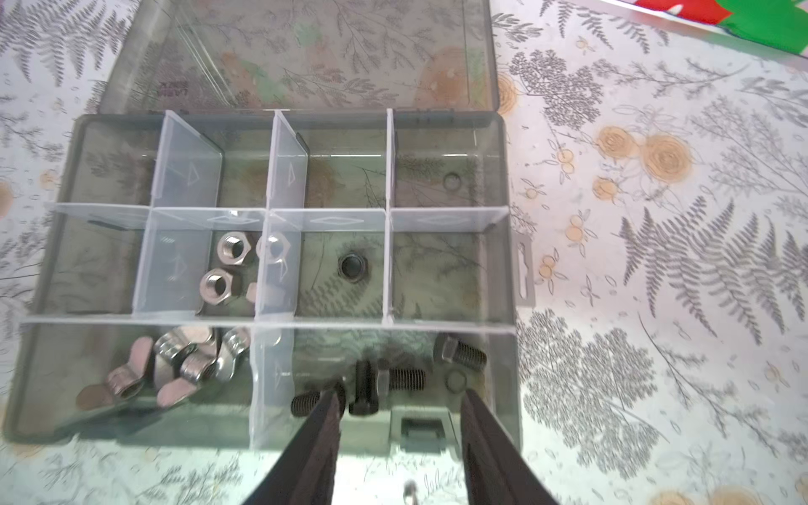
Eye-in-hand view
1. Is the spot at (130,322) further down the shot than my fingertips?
No.
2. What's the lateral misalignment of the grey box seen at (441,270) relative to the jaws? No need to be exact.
Best guess: 0.03 meters to the right.
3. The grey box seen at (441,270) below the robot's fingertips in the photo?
No.
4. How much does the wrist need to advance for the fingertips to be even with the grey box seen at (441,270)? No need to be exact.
That'd be 0.13 meters.
